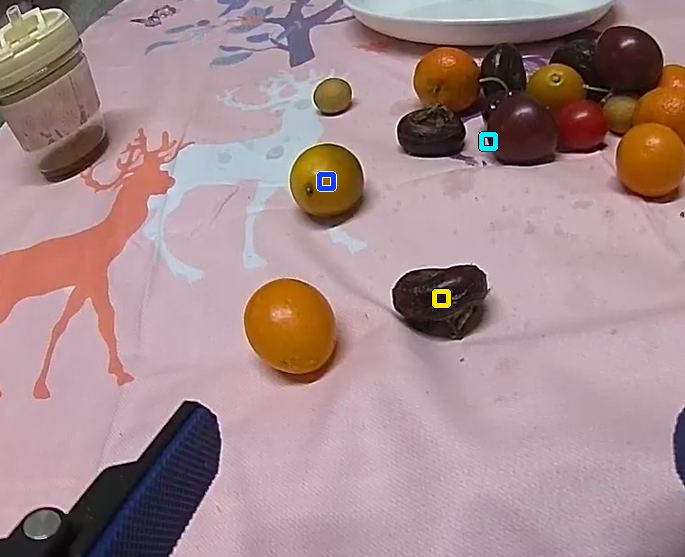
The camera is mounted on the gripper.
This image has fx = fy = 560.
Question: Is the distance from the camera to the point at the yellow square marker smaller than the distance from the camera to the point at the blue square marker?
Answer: Yes.

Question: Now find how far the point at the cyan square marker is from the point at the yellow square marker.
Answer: 12.1 cm.

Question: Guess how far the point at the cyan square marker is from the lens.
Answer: 28.6 cm.

